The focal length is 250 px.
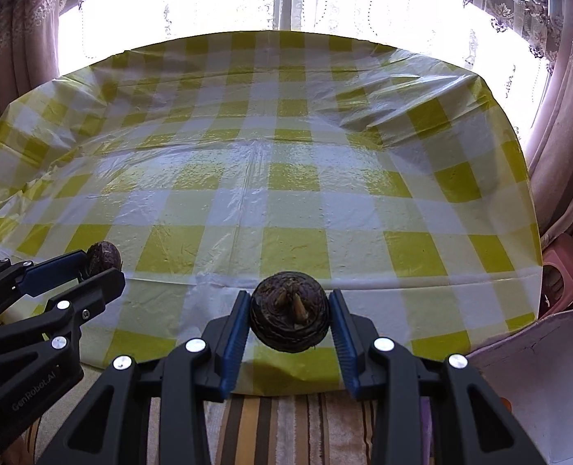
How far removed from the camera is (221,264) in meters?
0.203

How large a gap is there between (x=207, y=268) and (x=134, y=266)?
71 millimetres

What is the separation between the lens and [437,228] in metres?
0.242

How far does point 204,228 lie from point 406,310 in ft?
0.630

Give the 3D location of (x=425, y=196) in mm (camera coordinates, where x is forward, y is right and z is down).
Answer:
(279, 173, -45)

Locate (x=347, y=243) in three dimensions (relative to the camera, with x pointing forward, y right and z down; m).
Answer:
(0.223, 0.055, 0.010)

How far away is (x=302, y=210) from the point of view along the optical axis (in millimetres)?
251

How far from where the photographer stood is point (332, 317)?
0.349 feet

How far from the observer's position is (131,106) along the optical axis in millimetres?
446

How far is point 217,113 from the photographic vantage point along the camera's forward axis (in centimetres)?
43.2

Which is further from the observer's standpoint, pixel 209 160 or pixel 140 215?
pixel 209 160

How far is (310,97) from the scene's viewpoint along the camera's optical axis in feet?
1.468

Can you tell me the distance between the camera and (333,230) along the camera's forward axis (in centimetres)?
23.4

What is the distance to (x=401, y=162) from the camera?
331 mm

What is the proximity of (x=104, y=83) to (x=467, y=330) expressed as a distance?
0.822 meters

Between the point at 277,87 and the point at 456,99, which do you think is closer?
the point at 456,99

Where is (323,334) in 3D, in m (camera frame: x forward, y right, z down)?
(0.106, 0.017, 0.046)

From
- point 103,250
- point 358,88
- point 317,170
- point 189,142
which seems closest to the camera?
point 103,250

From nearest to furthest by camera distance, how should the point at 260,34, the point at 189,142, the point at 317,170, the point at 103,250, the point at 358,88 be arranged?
the point at 103,250
the point at 317,170
the point at 189,142
the point at 358,88
the point at 260,34

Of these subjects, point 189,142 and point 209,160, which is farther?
point 189,142

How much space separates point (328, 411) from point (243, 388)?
6.1 cm

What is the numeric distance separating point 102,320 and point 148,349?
0.055 m

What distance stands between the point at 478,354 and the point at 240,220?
246mm
